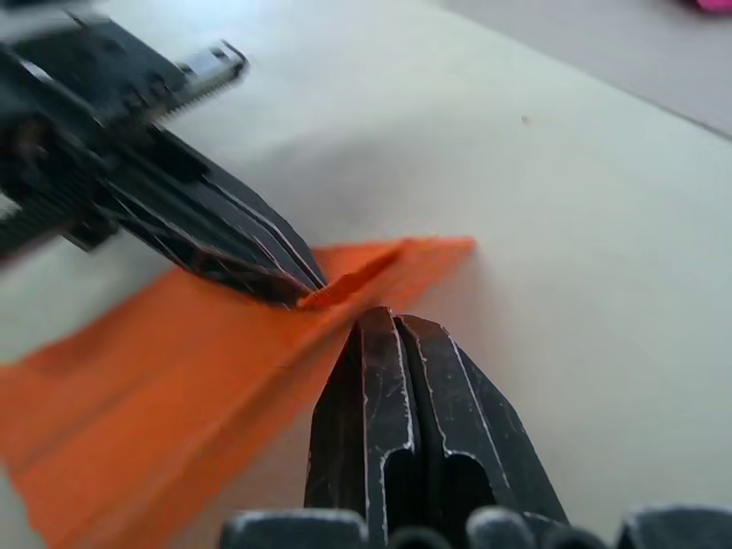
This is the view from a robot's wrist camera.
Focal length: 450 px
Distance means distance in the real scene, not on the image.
<question>How far is point column 71, row 170 away from point column 262, row 299?</question>
<answer>roughly 6.1 centimetres</answer>
<question>Quick one: point column 262, row 299 or point column 431, row 350, which is farther out from the camera?</question>
<answer>point column 262, row 299</answer>
<question>how far away is point column 71, row 170 from the camera in this shot</question>
<answer>roughly 11.8 centimetres</answer>
<question>Find the real distance, not the image one, between point column 431, row 350 and point column 248, row 195.</question>
<answer>roughly 8.3 centimetres</answer>
